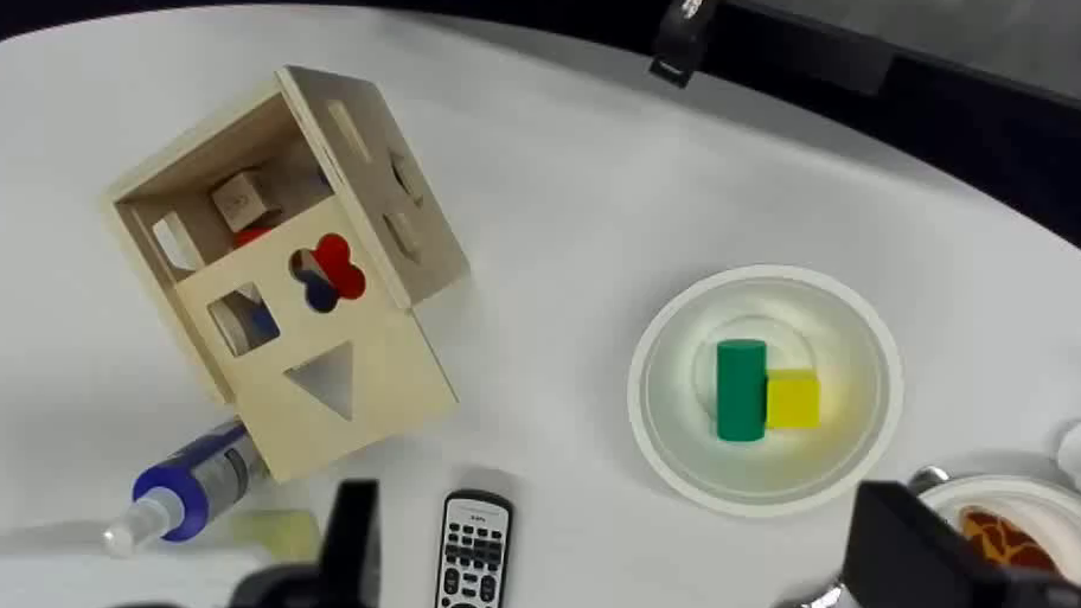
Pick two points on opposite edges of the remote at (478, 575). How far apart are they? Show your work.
Physical span ≈ 4.8 cm
Edges: (439, 571), (504, 579)
Span in the image = √((504 − 439)² + (579 − 571)²) = 65 px
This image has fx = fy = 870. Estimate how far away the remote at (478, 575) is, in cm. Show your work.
Distance = focal length × physical span / span in the image = 870 × 4.8 / 65 = 64.2 cm
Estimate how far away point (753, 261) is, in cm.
55.6
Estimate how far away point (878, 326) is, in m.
0.521
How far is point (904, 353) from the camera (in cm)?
55.0
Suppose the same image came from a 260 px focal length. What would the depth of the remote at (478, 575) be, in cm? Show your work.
Distance = focal length × physical span / span in the image = 260 × 4.8 / 65 = 19.2 cm
